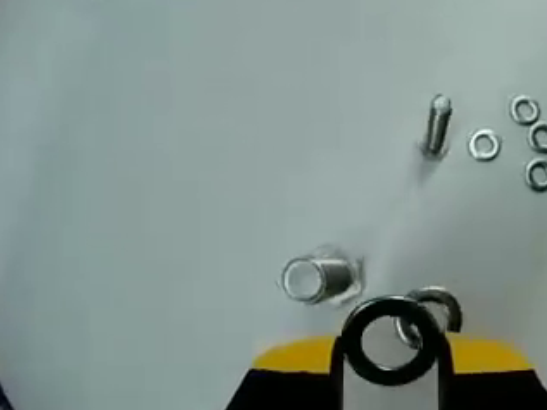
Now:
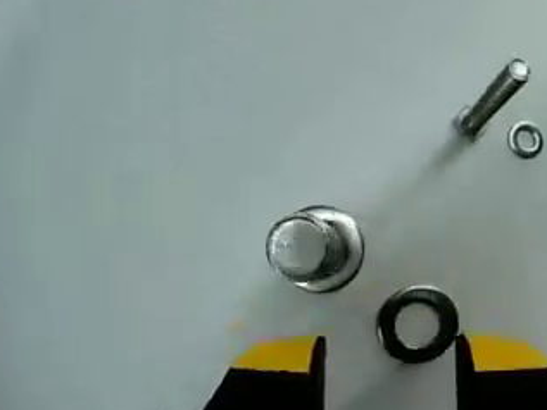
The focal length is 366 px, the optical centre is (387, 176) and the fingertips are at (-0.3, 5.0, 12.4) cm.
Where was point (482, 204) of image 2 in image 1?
[458, 209]
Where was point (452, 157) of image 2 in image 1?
[423, 176]
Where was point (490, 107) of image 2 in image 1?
[437, 134]
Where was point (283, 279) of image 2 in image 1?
[306, 306]
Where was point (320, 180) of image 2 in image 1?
[316, 219]
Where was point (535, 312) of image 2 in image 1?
[528, 292]
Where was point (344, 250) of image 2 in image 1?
[346, 276]
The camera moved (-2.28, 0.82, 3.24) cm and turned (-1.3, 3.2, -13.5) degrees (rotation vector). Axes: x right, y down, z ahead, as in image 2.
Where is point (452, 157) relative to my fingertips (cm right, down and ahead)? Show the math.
Match in image 1: (423, 176)
Lens distortion: small
Corrected for the turn = (423, 176) rotated by (1.3, -3.2, 13.5) degrees = (403, 174)
Parallax in x = 403 - 452 = -49 px
Pixels from centre = 403 - 387 = 16 px
Depth = (focal length · move right - pixels from centre · move ahead) / parallax = (366 · (-2.28) - 16 · 3.24) / (-49) = (-834.48 - 51.84) / (-49) = -886.32 / (-49) = 18.1 cm
Right of the camera = (x - centre x) · depth / focal length = (452 - 387) · 18.1 / 366 = 3.2 cm
Down from the camera = (y - centre y) · depth / focal length = (157 - 176) · 18.1 / 366 = -0.9 cm
Offset = (right, down, depth) - fingertips = (3.2, -0.9, 18.1) - (-0.3, 5.0, 12.4) = (3.5, -5.9, 5.7) cm
Between the fingers? no
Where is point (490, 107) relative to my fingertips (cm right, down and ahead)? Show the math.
Match in image 1: (437, 134)
Lens distortion: small
Corrected for the turn = (437, 134) rotated by (1.3, -3.2, 13.5) degrees = (426, 136)
Parallax in x = 426 - 490 = -64 px
Pixels from centre = 426 - 387 = 39 px
Depth = (focal length · move right - pixels from centre · move ahead) / parallax = (366 · (-2.28) - 39 · 3.24) / (-64) = (-834.48 - 126.36) / (-64) = -960.84 / (-64) = 15.0 cm
Right of the camera ≈ 4.4 cm
Down from the camera ≈ -2.9 cm
Offset = (right, down, depth) - fingertips = (4.4, -2.9, 15.0) - (-0.3, 5.0, 12.4) = (4.7, -7.9, 2.6) cm
Between the fingers? no
